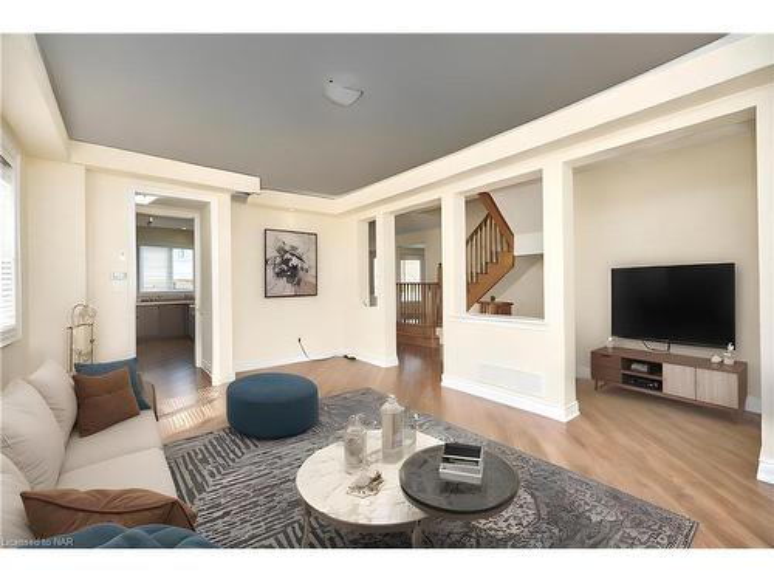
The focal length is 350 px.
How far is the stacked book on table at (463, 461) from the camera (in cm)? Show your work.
Endpoints: (439, 464), (483, 464)
True size ≈ 19.9 cm
Size in pixels = 483 - 439 = 44 px
Distance from the camera = focal length * true size / size in pixels = 350 * 19.9 / 44 = 158.3 cm
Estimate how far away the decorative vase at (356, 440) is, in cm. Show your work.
Endpoints: (354, 414), (354, 472)
True size ≈ 30.0 cm
Size in pixels = 472 - 414 = 58 px
Distance from the camera = focal length * true size / size in pixels = 350 * 30.0 / 58 = 181.0 cm
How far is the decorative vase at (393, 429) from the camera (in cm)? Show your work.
Endpoints: (392, 395), (392, 463)
True size ≈ 36.3 cm
Size in pixels = 463 - 395 = 68 px
Distance from the camera = focal length * true size / size in pixels = 350 * 36.3 / 68 = 186.8 cm
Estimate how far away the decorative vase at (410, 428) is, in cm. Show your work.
Endpoints: (408, 409), (407, 454)
True size ≈ 25.4 cm
Size in pixels = sqrt((408 - 407)^2 + (454 - 409)^2) = 45 px
Distance from the camera = focal length * true size / size in pixels = 350 * 25.4 / 45 = 197.6 cm
